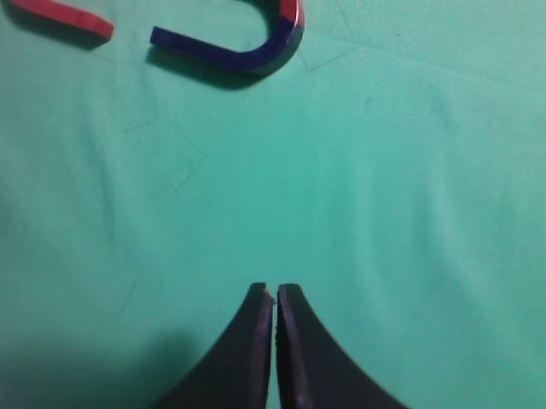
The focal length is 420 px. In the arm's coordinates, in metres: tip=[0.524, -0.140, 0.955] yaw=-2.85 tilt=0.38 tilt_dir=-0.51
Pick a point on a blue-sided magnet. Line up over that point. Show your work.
Blue-sided magnet: at (242, 60)
Where the gripper would land: (328, 193)
Error right in the image ≈ -0.052 m
Error up in the image ≈ 0.080 m
Image right, in the arm's axes = (cos(yaw), sin(yaw)) = (cos(-2.85), sin(-2.85)) = (-0.958, -0.287)
Image up, in the arm's axes = (-sin(yaw), cos(yaw)) = (0.287, -0.958)
Move = error right × image right + error up × image up = -0.052 × (-0.958, -0.287) + 0.080 × (0.287, -0.958) = (0.073, -0.062) m
New position = tip + move = (0.524, -0.140) + (0.073, -0.062) = (0.597, -0.202) m
Distance to move = √(0.073² + (-0.062)²) = 0.096 m
Already lined up (within 0.02 m)? 0.096 ≥ 0.02, so no
